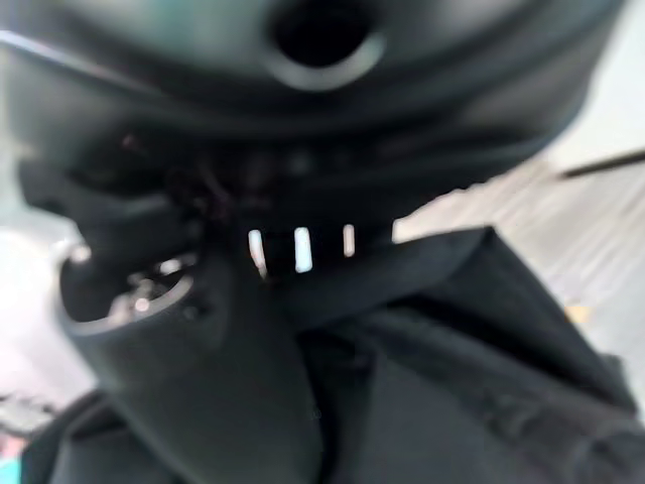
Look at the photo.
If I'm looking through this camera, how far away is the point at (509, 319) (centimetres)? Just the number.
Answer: 8.9
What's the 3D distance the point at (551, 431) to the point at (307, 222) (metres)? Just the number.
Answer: 0.078
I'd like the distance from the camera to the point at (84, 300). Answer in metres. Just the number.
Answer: 0.069
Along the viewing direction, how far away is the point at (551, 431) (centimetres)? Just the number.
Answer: 7.3
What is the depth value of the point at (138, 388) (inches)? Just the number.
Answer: 2.6
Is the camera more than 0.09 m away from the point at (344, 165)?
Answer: no
